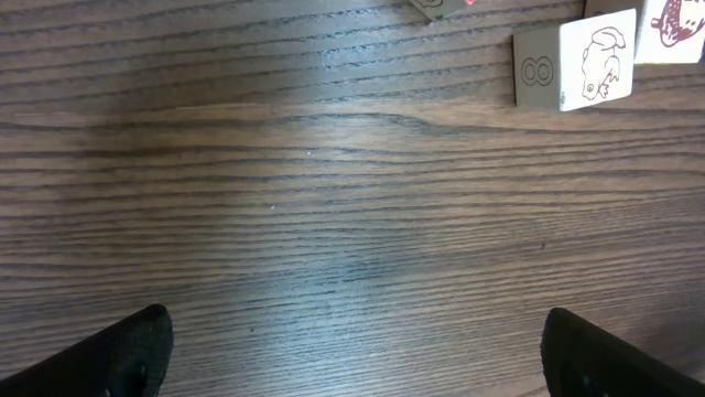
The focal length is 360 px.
[request] What's the camera depth reading for point <651, 379>? Answer in cm. Just the number.
[reply] 6.2
[request] Looking at this photo, what's the depth of point <198, 157>? Answer in cm. Just the number.
[reply] 13.9
[request] What distance is point <279, 191> from the camera at? Answer in cm. Just the number.
[reply] 14.9
[request] Any idea how far point <279, 191> is from point <499, 332>? Answer in cm. Just the number.
[reply] 14.4
